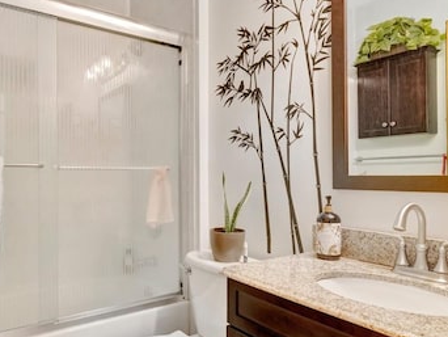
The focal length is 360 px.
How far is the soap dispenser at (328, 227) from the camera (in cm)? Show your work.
Opposite edges: (328, 195), (328, 259)
Real span ≈ 22.4 cm
Span in the image = 259 - 195 = 64 px
Distance = focal length × real span / span in the image = 360 × 22.4 / 64 = 126.0 cm
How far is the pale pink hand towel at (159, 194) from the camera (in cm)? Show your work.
Opposite edges: (159, 167), (159, 226)
Real span ≈ 33.5 cm
Span in the image = 226 - 167 = 59 px
Distance = focal length × real span / span in the image = 360 × 33.5 / 59 = 204.4 cm
